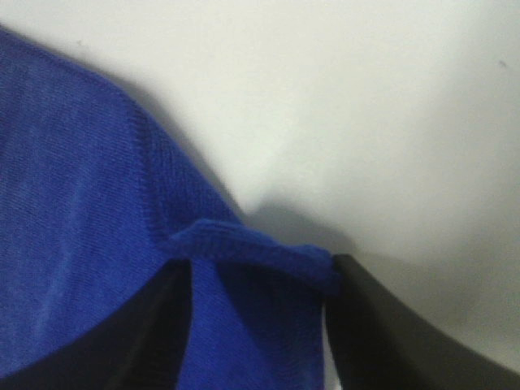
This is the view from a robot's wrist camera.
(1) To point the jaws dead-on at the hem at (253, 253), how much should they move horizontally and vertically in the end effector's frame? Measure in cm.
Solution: left by 0.2 and up by 1.3
